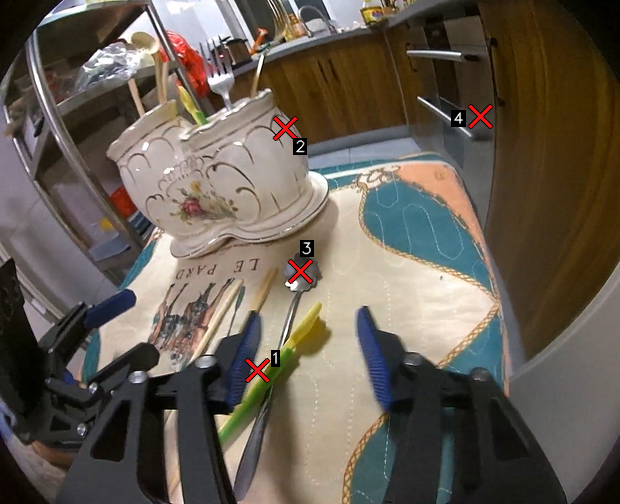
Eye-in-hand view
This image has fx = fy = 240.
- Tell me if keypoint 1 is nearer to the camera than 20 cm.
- Yes.
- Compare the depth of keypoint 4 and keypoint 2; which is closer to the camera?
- Keypoint 2.
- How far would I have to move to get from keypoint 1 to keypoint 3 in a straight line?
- 7.2 cm.
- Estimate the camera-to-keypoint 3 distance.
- 16.4 cm.
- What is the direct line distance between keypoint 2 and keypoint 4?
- 56.2 cm.
